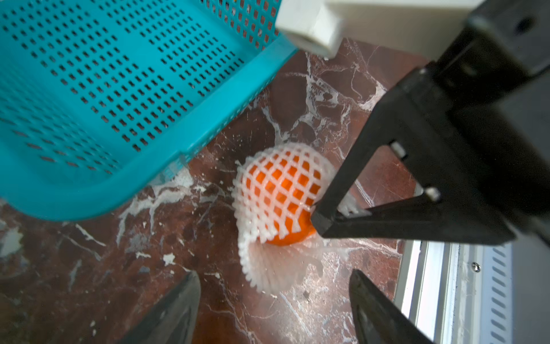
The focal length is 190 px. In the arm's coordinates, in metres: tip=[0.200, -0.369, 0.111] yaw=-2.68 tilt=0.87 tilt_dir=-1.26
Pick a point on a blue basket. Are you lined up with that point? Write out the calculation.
Blue basket: pixel (127, 80)
Spot straight below the gripper: (255, 268)
Error right in the image ~ -0.153 m
Error up in the image ~ 0.181 m
Image right, in the arm's axes = (cos(yaw), sin(yaw)) = (cos(-2.68), sin(-2.68)) = (-0.895, -0.445)
Image up, in the arm's axes = (-sin(yaw), cos(yaw)) = (0.445, -0.895)
Move = error right * image right + error up * image up = -0.153 * (-0.895, -0.445) + 0.181 * (0.445, -0.895) = (0.217, -0.094) m
New position = tip + move = (0.200, -0.369) + (0.217, -0.094) = (0.417, -0.463) m
Distance to move = sqrt(0.217**2 + (-0.094)**2) = 0.236 m
Lined up (within 0.02 m)? 0.236 >= 0.02, so no
